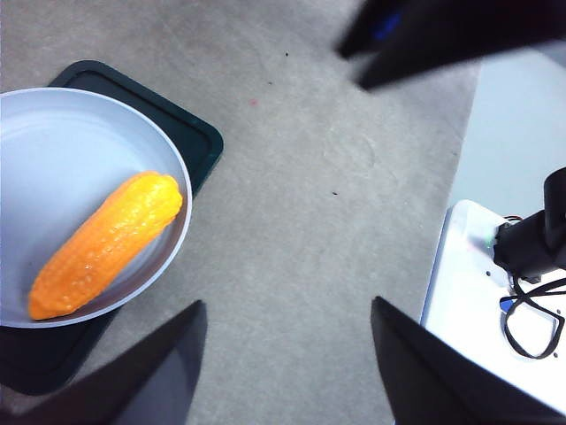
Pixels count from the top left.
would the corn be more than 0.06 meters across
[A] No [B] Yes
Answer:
[A]
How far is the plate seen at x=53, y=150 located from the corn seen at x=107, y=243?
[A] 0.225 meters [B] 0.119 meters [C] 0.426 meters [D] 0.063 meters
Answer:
[B]
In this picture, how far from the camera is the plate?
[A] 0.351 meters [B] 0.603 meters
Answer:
[A]
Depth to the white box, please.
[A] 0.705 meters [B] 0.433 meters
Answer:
[B]
